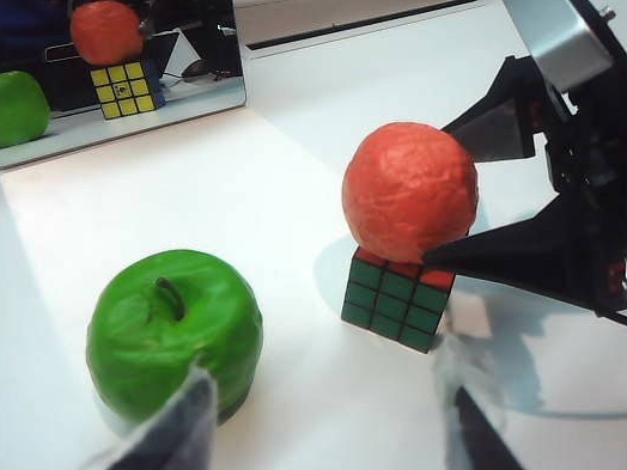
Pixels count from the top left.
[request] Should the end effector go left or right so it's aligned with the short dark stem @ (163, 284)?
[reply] Left for the short dark stem @ (163, 284).
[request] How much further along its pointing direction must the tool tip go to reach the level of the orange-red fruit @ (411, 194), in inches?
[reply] Around 6.3 inches forward.
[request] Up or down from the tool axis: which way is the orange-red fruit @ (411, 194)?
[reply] It's down.
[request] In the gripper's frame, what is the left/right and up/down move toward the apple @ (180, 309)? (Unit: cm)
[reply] The sideways and vertical offset from the gripper's axis to the apple @ (180, 309) is 8.4 centimeters to the left and 9.3 centimeters down.
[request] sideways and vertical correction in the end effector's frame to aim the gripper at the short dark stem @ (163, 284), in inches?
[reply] Go 3.5 inches to the left and 3.0 inches down.
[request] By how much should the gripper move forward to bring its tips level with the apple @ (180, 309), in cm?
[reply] The apple @ (180, 309): 12.6 centimeters.
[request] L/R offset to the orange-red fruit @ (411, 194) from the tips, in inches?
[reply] It's 0.9 inches to the right.
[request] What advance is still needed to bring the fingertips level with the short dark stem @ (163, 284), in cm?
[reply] I'd say 12.5 centimeters.
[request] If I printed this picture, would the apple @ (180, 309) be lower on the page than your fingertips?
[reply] No.
